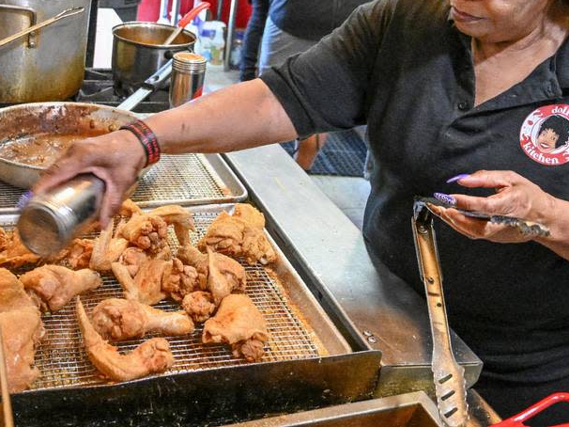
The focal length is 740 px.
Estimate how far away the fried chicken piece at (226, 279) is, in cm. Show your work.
Endpoints: (219, 253), (219, 303)
Real size ~ 10.0 cm
Size in pixels = 303 - 253 = 50 px
Depth = focal length * real size / size in pixels = 740 * 10.0 / 50 = 148.0 cm
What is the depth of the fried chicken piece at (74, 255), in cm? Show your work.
Endpoints: (49, 260), (90, 260)
Real size ~ 8.2 cm
Size in pixels = 90 - 49 = 41 px
Depth = focal length * real size / size in pixels = 740 * 8.2 / 41 = 148.0 cm
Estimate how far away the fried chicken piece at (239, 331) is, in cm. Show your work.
Endpoints: (244, 294), (244, 360)
Real size ~ 11.8 cm
Size in pixels = 360 - 294 = 66 px
Depth = focal length * real size / size in pixels = 740 * 11.8 / 66 = 132.3 cm
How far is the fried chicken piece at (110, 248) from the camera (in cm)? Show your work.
Endpoints: (114, 232), (89, 266)
Real size ~ 8.6 cm
Size in pixels = sqrt((114 - 89)**2 + (266 - 232)**2) = 42 px
Depth = focal length * real size / size in pixels = 740 * 8.6 / 42 = 151.5 cm
